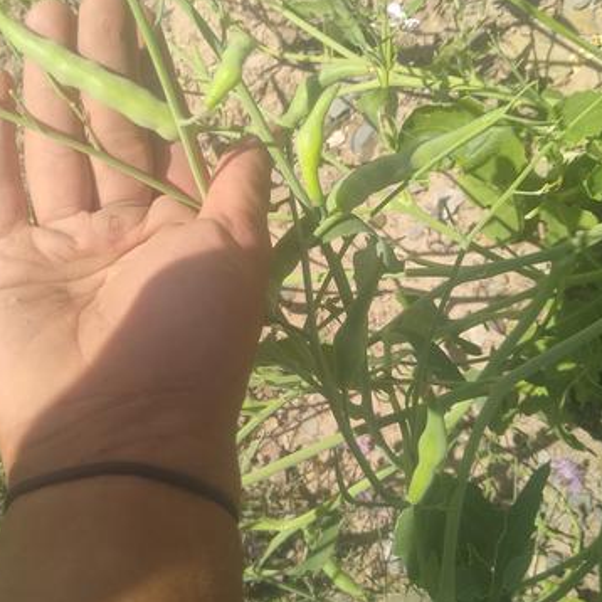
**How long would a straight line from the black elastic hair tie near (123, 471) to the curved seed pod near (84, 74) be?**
4.9 inches

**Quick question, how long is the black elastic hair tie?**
2.8 inches

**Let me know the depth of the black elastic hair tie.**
14.5 inches

